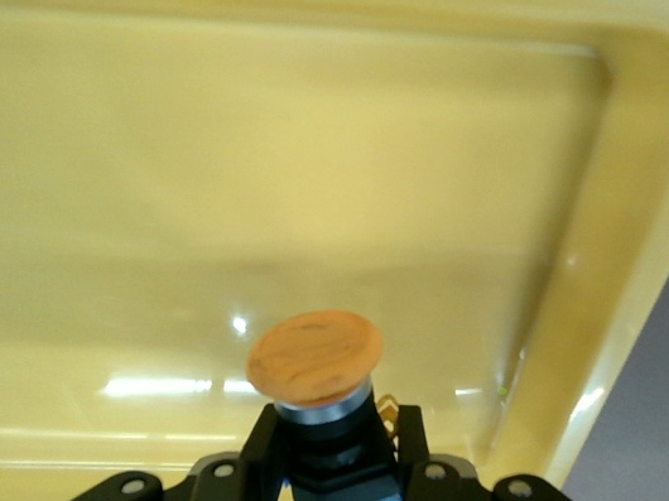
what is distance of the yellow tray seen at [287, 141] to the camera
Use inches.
6.1
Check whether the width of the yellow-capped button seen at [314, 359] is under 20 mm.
no
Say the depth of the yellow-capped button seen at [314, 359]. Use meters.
0.145
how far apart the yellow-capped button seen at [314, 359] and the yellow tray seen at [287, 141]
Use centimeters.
6.8
